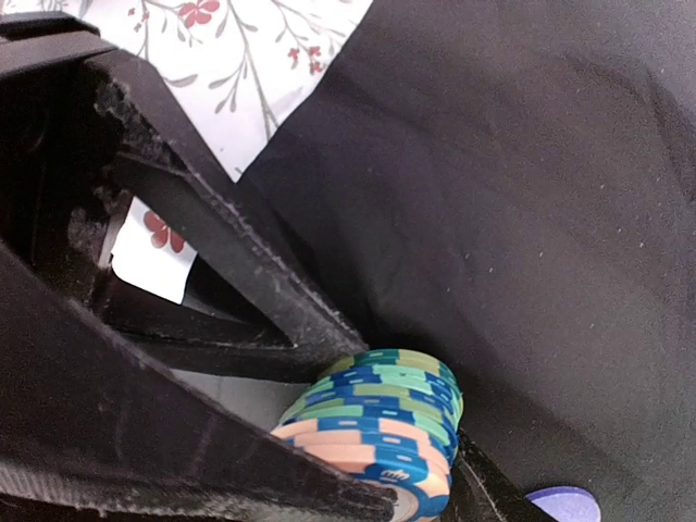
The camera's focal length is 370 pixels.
Q1. Give me the range from the camera to the spot at pixel (x=567, y=395). I need it in centimeters.
A1. 9

Q2. How far away from the viewer does the spot at pixel (x=496, y=343) sit (centimeters)?
A2. 9

Q3. How much is the distance from the spot at pixel (x=645, y=132) to the spot at pixel (x=587, y=25) (centimeters)?
A3. 4

